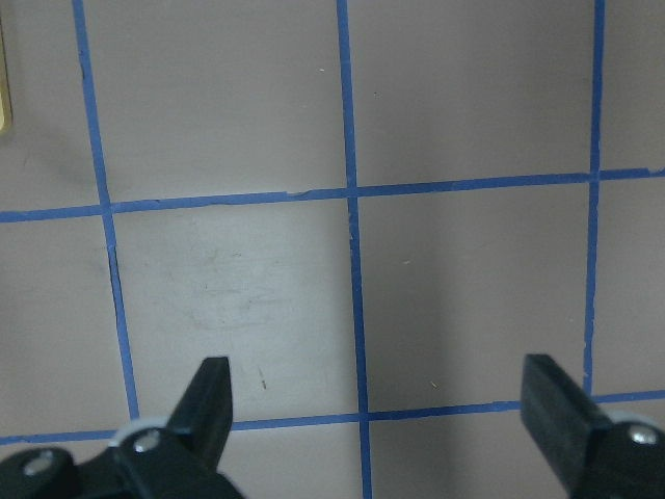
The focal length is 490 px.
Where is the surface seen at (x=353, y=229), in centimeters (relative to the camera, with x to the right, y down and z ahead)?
(1.3, -1.9, 48.0)

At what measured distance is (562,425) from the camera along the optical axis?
0.117 metres

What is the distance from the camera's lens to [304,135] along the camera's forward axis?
46.3cm

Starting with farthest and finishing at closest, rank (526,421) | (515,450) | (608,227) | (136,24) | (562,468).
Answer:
(515,450)
(608,227)
(136,24)
(526,421)
(562,468)

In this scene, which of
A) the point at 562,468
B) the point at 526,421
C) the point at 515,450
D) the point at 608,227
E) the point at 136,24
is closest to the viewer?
the point at 562,468

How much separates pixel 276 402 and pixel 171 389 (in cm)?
10.9

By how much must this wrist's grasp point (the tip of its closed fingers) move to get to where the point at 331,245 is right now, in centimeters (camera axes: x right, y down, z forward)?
(-2.0, -4.1, 32.3)

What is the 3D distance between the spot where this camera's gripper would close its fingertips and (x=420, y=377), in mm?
370

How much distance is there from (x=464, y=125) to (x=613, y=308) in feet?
0.805

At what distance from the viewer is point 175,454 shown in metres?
0.096

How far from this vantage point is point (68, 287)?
482 mm

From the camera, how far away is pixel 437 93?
1.510 feet

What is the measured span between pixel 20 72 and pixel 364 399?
0.459 metres

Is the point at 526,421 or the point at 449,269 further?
the point at 449,269

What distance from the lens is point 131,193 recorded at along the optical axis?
0.468 m

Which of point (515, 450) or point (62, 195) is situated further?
point (515, 450)

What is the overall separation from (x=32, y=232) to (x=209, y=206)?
0.174m

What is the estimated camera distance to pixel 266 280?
0.486 m

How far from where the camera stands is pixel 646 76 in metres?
0.463

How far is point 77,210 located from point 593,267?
516mm

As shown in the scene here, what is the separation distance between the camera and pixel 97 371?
0.498m

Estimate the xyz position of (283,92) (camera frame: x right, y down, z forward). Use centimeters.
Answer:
(-5.4, -14.6, 45.6)

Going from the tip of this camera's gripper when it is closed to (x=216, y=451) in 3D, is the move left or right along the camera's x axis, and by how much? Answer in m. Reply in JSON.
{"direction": "left", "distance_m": 0.044}

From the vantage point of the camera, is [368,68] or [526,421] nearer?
[526,421]

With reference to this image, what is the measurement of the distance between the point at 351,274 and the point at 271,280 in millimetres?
80

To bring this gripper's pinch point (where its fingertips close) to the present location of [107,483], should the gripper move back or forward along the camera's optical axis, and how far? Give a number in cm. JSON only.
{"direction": "back", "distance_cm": 6.5}

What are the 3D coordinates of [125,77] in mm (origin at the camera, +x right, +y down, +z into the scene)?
(-200, -158, 450)
